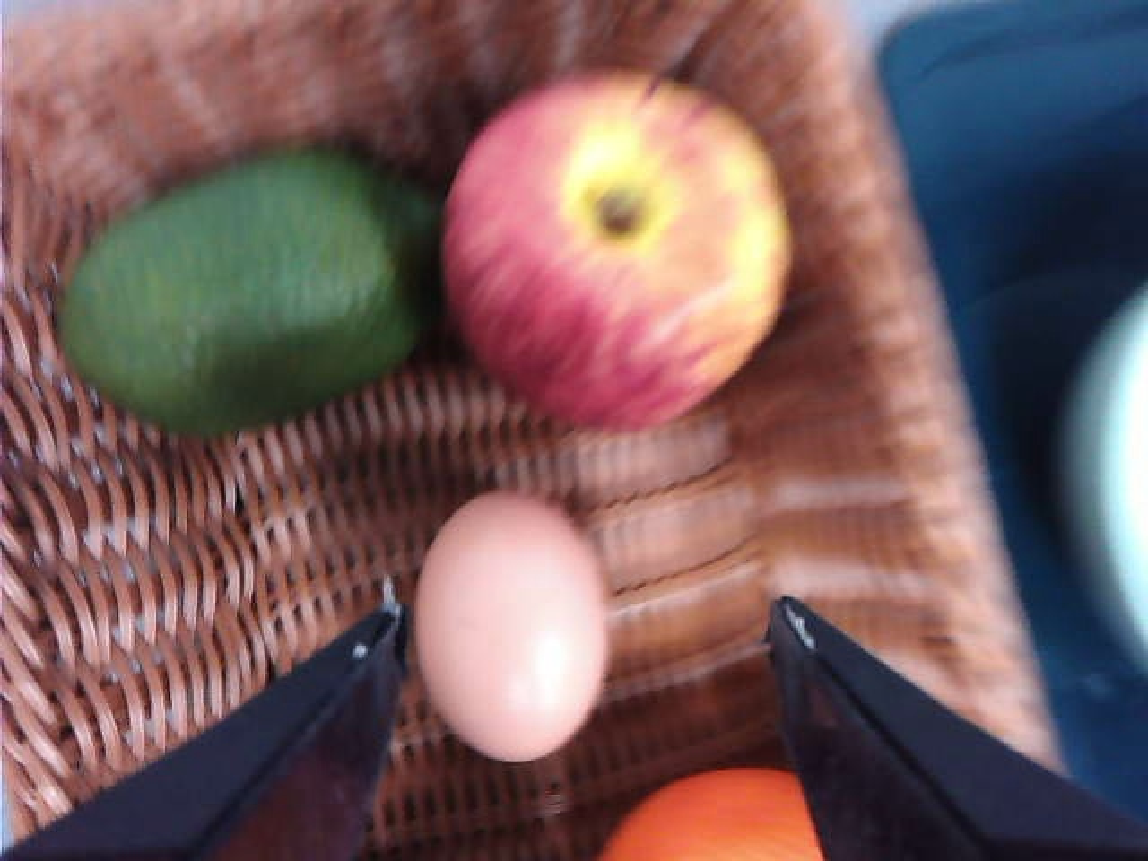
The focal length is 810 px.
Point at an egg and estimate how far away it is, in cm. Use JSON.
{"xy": [512, 650], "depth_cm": 17.4}
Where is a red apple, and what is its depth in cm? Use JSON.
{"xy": [616, 246], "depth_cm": 14.9}
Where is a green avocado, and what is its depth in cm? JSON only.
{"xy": [273, 286], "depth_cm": 16.2}
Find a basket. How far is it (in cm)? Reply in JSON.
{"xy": [182, 569], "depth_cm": 19.2}
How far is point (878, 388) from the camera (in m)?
0.17
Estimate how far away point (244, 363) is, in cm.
16.7
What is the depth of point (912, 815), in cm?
8.2
